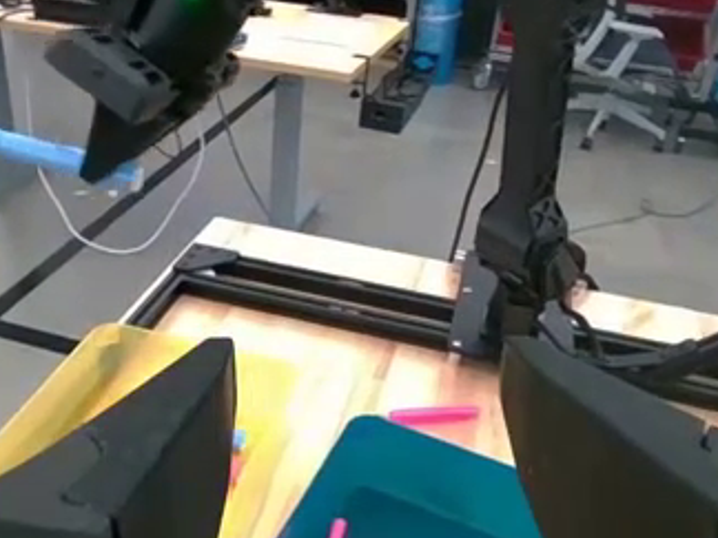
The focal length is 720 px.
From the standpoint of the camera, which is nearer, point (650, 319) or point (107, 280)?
point (650, 319)

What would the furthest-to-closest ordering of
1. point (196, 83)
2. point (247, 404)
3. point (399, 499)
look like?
point (247, 404)
point (399, 499)
point (196, 83)

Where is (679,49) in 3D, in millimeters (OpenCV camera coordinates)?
(1777, -1224, 4076)

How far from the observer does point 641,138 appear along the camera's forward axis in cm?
392.5

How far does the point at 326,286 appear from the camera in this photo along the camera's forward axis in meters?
0.82

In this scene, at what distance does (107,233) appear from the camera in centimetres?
260.0

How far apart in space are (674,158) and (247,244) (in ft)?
11.04

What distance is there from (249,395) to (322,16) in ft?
6.47

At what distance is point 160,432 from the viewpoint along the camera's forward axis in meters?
0.07

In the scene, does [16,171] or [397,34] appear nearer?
[397,34]

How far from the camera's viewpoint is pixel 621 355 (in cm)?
76.6

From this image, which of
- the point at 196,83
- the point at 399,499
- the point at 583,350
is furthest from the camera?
the point at 583,350

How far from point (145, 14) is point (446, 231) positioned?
99.31 inches

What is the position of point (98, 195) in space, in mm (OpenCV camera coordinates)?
(-1064, -298, 2851)

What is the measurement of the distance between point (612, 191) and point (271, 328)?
9.328 feet

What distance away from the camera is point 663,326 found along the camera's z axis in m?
0.84

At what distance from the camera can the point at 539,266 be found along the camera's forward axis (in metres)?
0.69

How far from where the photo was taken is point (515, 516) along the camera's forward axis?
55.7cm

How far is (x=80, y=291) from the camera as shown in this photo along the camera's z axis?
2277 millimetres

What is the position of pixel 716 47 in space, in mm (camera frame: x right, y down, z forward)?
(1830, -1139, 3763)

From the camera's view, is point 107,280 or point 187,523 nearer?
point 187,523

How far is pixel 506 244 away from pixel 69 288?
193.2 centimetres

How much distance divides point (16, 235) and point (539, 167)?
92.55 inches
